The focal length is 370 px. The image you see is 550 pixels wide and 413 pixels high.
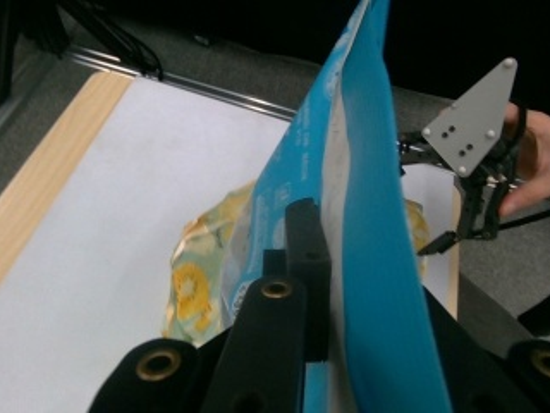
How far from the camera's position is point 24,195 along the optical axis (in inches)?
18.05

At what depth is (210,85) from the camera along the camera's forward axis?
4.677 feet

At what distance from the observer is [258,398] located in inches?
1.93

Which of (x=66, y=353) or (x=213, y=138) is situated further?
(x=213, y=138)

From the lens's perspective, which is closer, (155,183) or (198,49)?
(155,183)

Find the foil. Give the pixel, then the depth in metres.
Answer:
(193, 291), 0.333 metres

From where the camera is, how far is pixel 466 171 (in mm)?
315

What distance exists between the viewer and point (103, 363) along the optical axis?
1.253 feet

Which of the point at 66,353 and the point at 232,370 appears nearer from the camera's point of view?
the point at 232,370

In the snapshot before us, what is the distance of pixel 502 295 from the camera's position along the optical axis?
1.271 metres

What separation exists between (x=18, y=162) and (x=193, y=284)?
43.74 inches

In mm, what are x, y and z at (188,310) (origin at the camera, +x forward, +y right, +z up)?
(331, -77, -92)

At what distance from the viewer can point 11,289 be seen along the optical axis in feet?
1.308

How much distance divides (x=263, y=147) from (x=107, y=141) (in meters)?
0.210

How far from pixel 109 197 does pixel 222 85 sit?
107.1 centimetres

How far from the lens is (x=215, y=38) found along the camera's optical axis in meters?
1.462

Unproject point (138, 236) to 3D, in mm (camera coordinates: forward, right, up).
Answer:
(447, -163, -36)

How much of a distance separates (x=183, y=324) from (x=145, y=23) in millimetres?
1496
